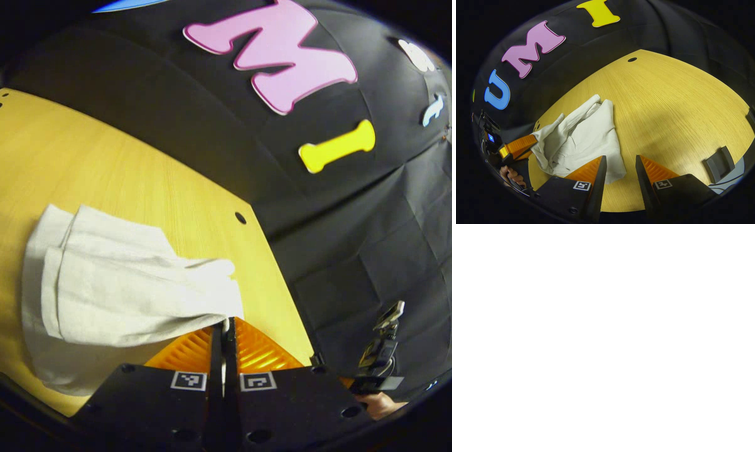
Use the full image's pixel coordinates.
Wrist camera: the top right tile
Prompt: Can you tell me whether the surface at [636, 91] or the wooden table at pixel [684, 102] is closer to the camera?
(1) the wooden table at pixel [684, 102]
(2) the surface at [636, 91]
Response: 1

Prompt: What is the distance between the camera and the trousers at pixel [583, 140]?
(1) 47.5 centimeters
(2) 143.2 centimeters
(3) 82.5 centimeters
(4) 27.3 centimeters
Response: 4

Prompt: closest to cam between the surface at [615, 119] and the surface at [611, 70]?
(1) the surface at [615, 119]
(2) the surface at [611, 70]
Response: 1

Prompt: Estimate the distance between the camera and the surface at [559, 171].
(1) 51.5 centimeters
(2) 24.6 centimeters
(3) 11.8 centimeters
Response: 2

